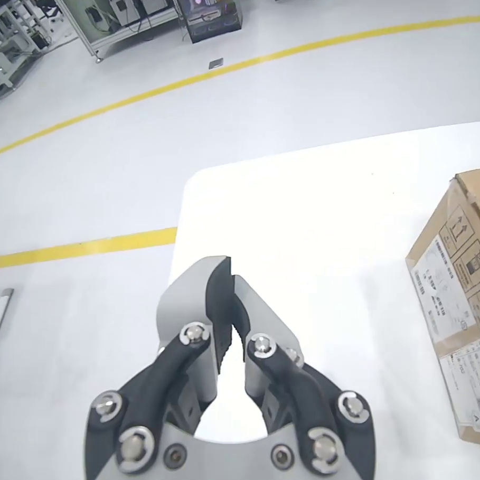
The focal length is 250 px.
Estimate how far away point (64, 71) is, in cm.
272.2
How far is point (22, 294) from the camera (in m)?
1.438
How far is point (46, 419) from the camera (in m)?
1.069
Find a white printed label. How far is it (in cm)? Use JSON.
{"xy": [448, 313], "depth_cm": 26.5}
